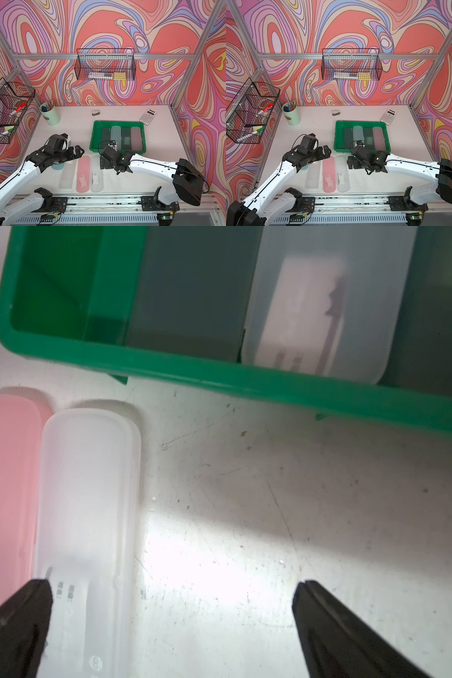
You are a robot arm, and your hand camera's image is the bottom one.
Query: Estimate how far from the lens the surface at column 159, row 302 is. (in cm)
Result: approx. 15.2 cm
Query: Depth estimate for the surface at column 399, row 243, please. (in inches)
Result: approx. 5.9 in
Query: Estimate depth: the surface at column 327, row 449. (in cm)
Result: approx. 17.3 cm
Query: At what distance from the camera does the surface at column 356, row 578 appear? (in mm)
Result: approx. 171 mm
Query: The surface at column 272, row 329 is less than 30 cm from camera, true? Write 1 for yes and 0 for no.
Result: 1
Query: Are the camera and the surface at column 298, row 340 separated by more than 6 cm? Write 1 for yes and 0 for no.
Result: 1
